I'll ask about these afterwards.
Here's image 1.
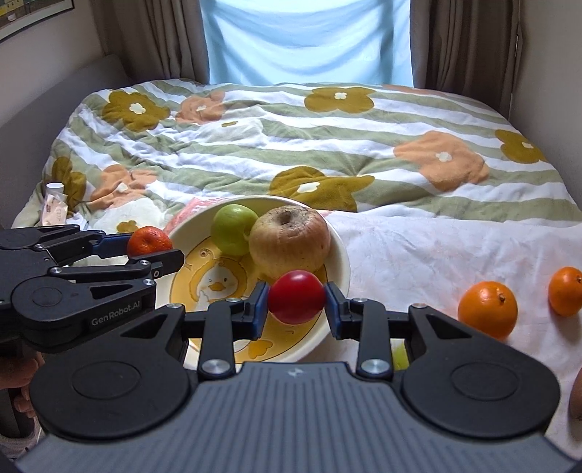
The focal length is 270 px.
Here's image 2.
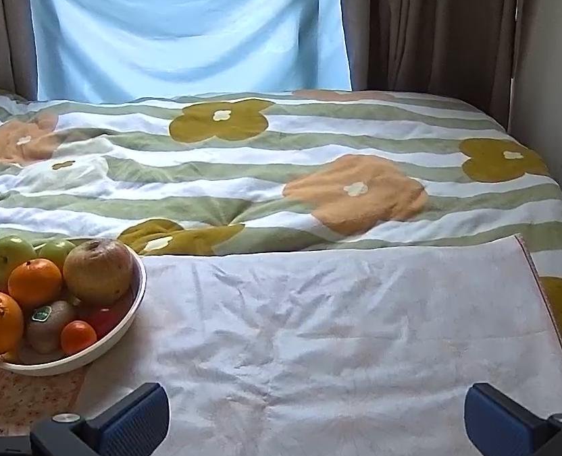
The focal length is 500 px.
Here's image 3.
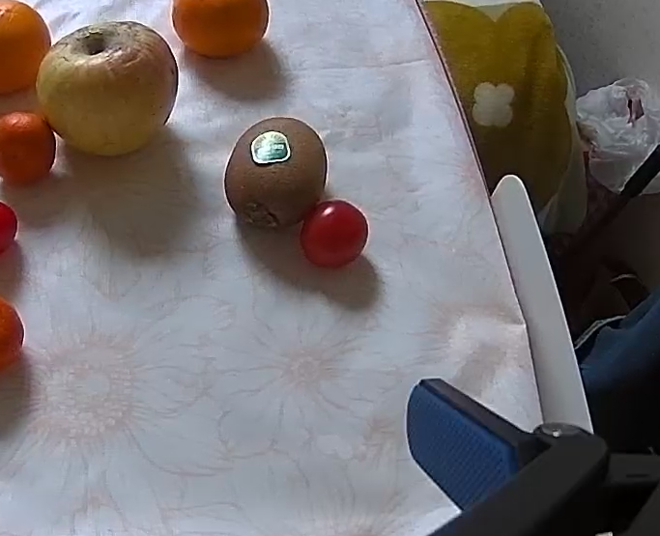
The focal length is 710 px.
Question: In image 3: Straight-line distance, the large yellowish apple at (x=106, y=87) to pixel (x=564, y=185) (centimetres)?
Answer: Around 62.7 cm.

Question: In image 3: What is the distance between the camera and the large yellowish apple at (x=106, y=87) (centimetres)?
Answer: 32.1 cm.

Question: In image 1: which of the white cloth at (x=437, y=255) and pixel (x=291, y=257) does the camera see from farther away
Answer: The white cloth at (x=437, y=255) is the farther one.

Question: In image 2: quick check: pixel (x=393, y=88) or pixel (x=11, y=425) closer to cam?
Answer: Closer: pixel (x=11, y=425)

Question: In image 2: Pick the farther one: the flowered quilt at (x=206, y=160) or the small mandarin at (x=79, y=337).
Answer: The flowered quilt is the farther one.

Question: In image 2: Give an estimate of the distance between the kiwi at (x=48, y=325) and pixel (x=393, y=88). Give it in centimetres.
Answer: My estimate is 142.2 cm.

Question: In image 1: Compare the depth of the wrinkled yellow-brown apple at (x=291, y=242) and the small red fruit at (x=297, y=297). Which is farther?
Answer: Farther: the wrinkled yellow-brown apple

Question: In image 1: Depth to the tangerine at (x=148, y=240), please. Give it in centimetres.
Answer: About 18.6 cm.

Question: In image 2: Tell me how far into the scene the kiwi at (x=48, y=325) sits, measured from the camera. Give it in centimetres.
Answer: 43.0 cm from the camera.

